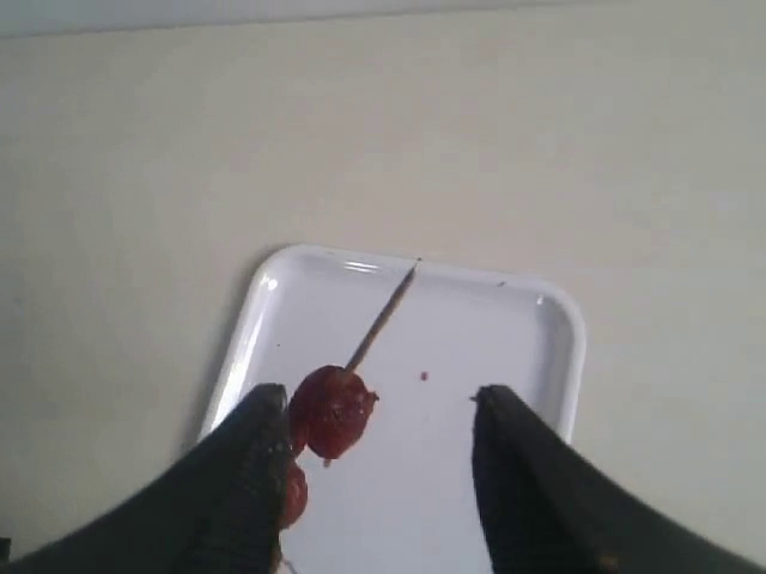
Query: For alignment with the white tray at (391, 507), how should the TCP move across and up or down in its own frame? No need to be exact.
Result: 1 centimeter right, 15 centimeters down.
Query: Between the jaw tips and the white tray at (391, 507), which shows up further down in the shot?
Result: The white tray at (391, 507) is further down in the shot.
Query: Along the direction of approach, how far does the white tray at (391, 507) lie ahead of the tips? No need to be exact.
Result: 14 centimeters forward.
